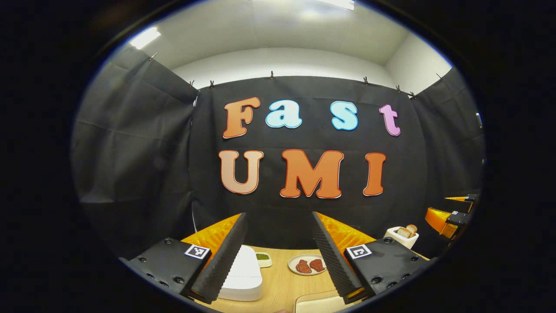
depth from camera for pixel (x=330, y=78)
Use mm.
817 mm.
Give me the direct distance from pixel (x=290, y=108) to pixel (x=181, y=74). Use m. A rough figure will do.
1.55 m.
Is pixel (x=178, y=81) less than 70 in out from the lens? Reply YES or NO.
YES.
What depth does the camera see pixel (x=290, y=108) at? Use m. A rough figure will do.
0.86 m.
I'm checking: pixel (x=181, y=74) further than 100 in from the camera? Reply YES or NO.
NO.
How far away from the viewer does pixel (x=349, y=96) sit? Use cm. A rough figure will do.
76 cm.
